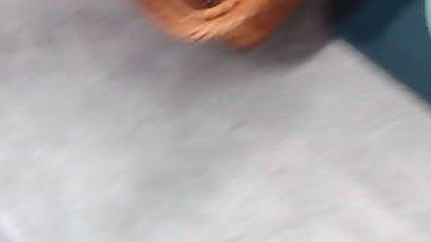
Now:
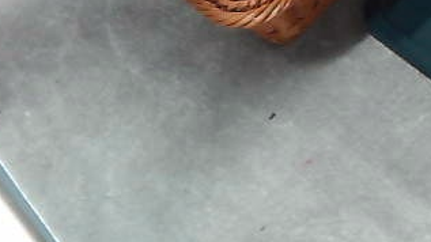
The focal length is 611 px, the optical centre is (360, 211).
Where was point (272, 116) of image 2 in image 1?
[239, 124]
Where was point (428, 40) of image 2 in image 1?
[396, 44]
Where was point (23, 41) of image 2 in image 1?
out of view
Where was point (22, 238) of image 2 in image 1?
out of view
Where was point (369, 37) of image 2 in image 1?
[335, 40]
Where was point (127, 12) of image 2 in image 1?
[86, 15]
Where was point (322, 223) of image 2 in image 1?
[294, 235]
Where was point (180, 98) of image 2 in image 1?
[145, 106]
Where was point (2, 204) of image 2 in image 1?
out of view
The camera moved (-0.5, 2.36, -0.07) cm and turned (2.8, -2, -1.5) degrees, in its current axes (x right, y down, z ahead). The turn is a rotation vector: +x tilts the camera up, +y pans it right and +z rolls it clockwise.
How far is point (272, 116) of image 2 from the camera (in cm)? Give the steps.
Same point in image 1: (239, 124)
Lens distortion: small
Without the rotation = (239, 124) rotated by (-2.8, 2, 1.5) degrees = (264, 152)
Disparity in y = 152 - 116 = 36 px
Pixels from centre = 152 - 211 = -59 px
Depth = (focal length × move down - pixels from centre × move ahead) / disparity = (611 × 2.36 - (-59) × (-0.07)) / 36 = (1441.96 - 4.13) / 36 = 1437.83 / 36 = 39.9 cm
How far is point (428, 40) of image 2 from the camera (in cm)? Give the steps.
Same point in image 1: (396, 44)
Lens distortion: small
Without the rotation = (396, 44) rotated by (-2.8, 2, 1.5) degrees = (421, 77)
Disparity in y = 77 - 40 = 37 px
Pixels from centre = 77 - 211 = -134 px
Depth = (focal length × move down - pixels from centre × move ahead) / disparity = (611 × 2.36 - (-134) × (-0.07)) / 37 = (1441.96 - 9.38) / 37 = 1432.58 / 37 = 38.7 cm
